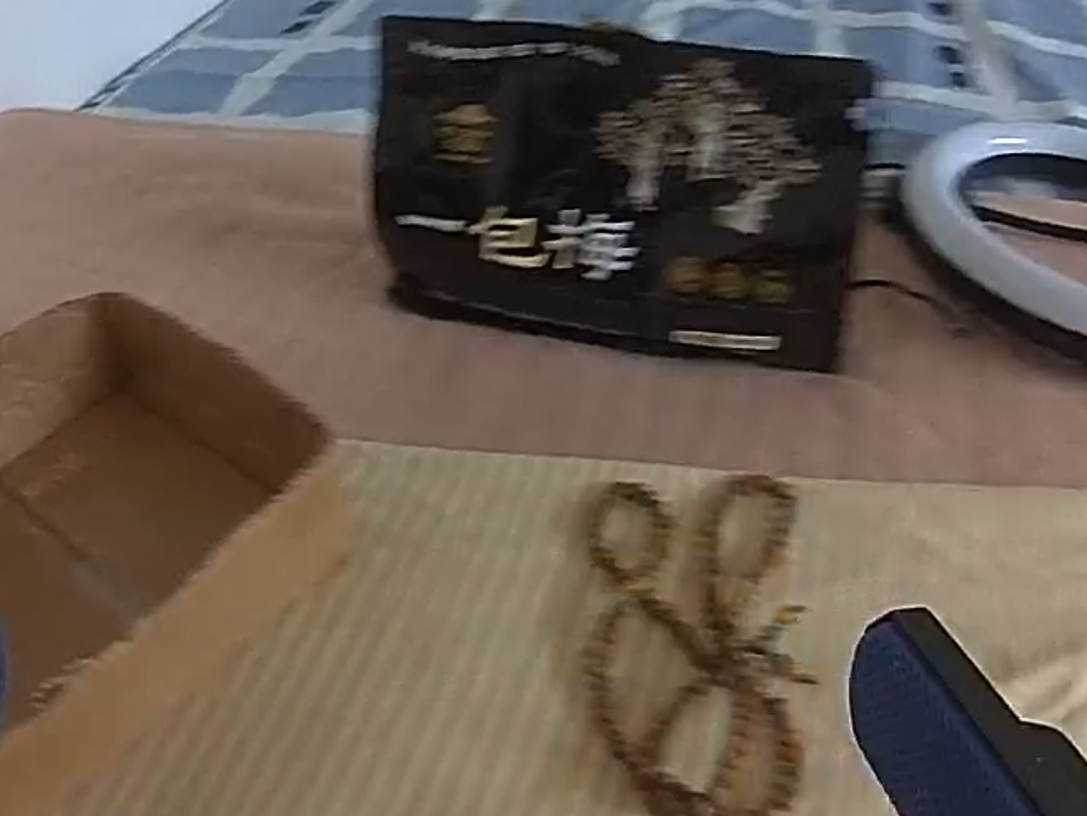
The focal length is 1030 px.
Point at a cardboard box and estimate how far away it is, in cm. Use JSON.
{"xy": [109, 480], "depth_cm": 43.5}
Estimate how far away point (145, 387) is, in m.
0.47
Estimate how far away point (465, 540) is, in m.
0.40
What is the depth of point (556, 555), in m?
0.39
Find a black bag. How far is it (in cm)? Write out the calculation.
Location: (561, 179)
Endpoints: (374, 162), (857, 216)
Span in pixels = sqrt((857 - 374)^2 + (216 - 162)^2) = 486 px
True span ≈ 22.7 cm
Distance from the camera = focal length * true span / span in pixels = 1030 * 22.7 / 486 = 48.1 cm
